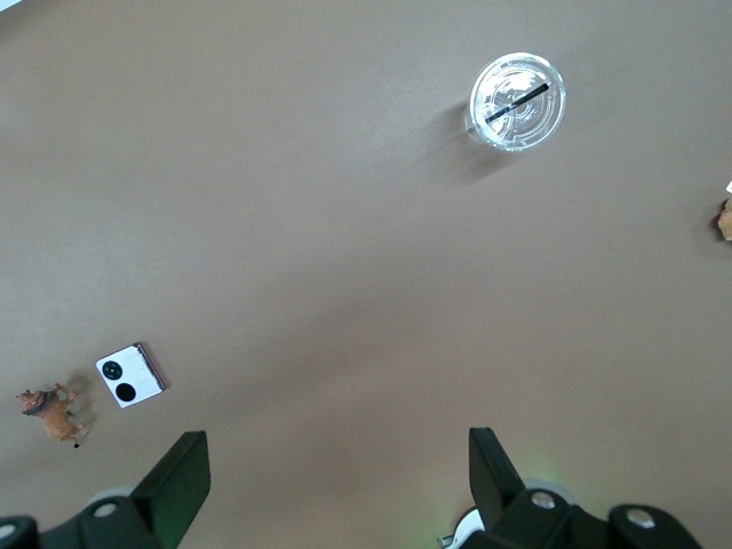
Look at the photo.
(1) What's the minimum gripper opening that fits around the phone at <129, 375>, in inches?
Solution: 3.1 in
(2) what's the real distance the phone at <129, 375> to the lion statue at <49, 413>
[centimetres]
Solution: 14.5 cm
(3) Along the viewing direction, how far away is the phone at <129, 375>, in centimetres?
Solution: 67.1 cm
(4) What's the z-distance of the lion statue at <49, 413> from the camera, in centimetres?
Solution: 68.0 cm
